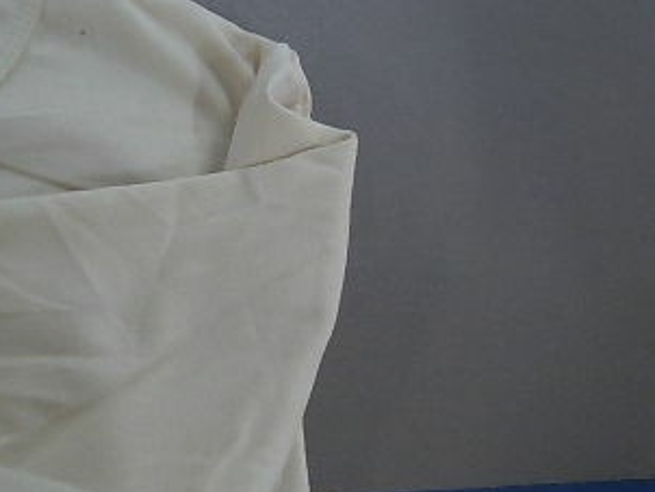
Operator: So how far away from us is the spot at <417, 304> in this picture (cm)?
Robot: 35.5 centimeters
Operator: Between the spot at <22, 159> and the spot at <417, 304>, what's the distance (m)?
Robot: 0.136 meters
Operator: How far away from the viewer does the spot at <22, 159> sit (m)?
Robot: 0.318 meters
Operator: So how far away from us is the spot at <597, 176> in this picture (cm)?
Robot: 40.1 centimeters
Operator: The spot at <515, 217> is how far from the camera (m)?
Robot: 0.380 meters
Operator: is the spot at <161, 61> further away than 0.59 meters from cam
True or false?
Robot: False
